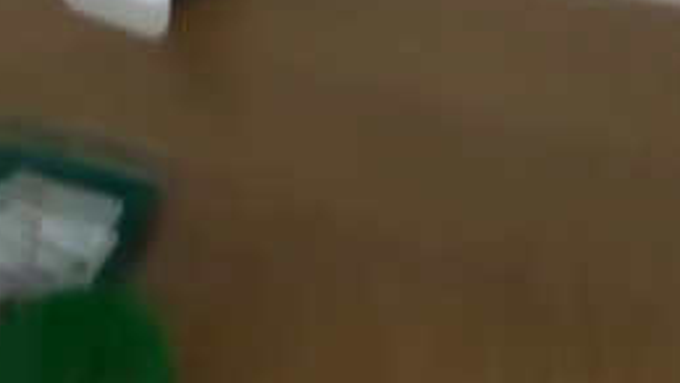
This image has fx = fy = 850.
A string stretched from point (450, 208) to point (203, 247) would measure 131 millimeters.
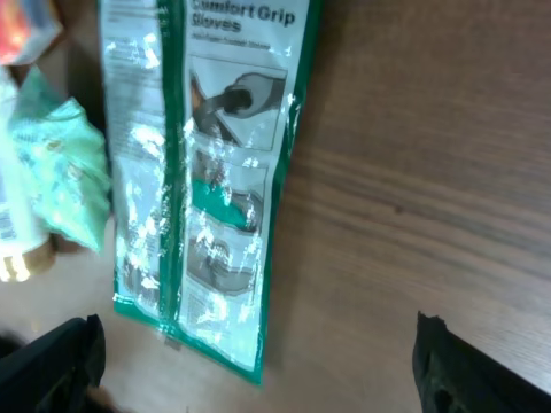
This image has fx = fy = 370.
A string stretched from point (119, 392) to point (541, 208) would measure 399 millimeters.
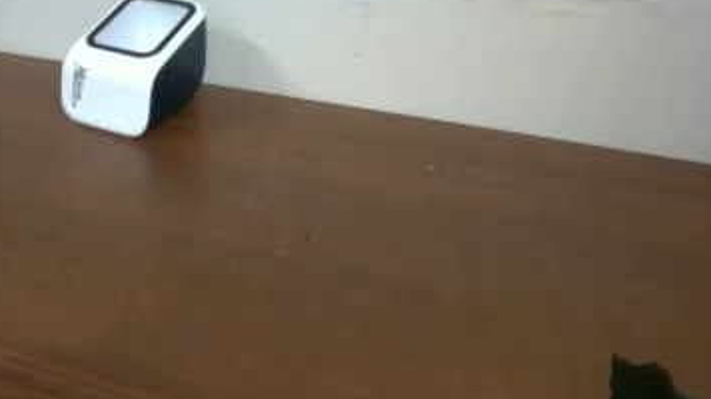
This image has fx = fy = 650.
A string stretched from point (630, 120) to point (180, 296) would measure 443 millimeters.
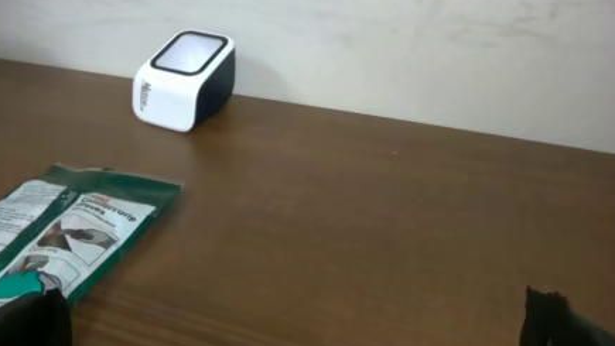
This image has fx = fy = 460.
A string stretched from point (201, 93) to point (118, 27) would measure 226 millimeters.
